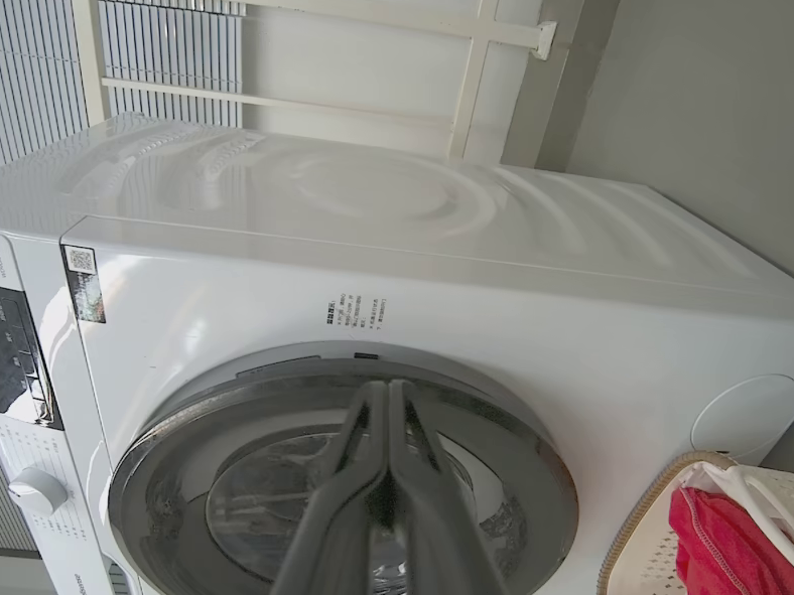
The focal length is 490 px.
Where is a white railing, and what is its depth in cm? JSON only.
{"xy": [478, 26], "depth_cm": 113.3}
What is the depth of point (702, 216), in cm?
69.4
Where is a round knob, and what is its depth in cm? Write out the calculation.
Pixel: (38, 494)
Opposite edges: (18, 474), (55, 510)
Size in the image = √((55 - 18)² + (510 - 474)²) = 52 px
True size ≈ 5.5 cm
Distance from the camera = focal length · true size / size in the image = 490 · 5.5 / 52 = 51.8 cm
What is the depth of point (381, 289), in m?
0.406
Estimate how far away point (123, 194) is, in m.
0.461
